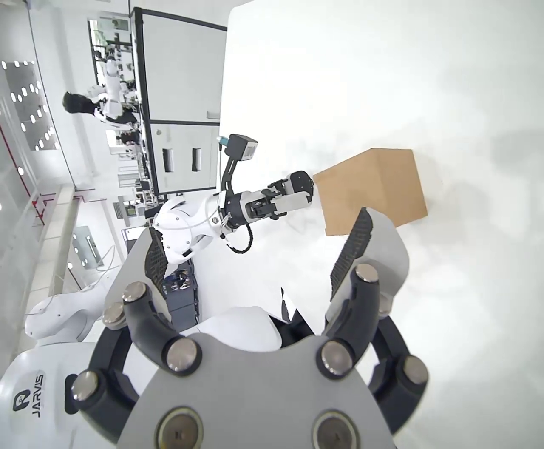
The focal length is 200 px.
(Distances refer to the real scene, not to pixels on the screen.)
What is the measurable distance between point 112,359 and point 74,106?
252.7 centimetres

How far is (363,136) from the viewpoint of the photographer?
0.280 meters

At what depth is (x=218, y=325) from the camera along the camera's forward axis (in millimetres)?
546

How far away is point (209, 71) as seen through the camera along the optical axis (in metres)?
0.799

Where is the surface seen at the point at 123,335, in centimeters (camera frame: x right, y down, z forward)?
(-5.5, 4.6, 7.6)

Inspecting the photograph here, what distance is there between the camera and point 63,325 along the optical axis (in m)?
0.461

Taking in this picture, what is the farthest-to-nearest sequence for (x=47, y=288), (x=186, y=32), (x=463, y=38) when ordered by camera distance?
(x=47, y=288), (x=186, y=32), (x=463, y=38)

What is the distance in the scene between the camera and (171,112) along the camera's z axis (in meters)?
0.828

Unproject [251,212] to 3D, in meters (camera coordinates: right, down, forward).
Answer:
(-0.023, -0.006, 0.320)

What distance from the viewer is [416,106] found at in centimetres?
21.9

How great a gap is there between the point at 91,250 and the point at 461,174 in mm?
7325

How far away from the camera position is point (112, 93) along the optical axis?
158.3 cm

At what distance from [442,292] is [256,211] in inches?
10.18

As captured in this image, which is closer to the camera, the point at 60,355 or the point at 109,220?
the point at 60,355

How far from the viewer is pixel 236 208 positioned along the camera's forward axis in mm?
333

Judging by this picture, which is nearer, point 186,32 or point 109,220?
point 186,32

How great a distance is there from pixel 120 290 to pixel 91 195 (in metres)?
7.706

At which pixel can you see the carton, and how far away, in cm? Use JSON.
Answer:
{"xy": [374, 191], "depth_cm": 20.4}
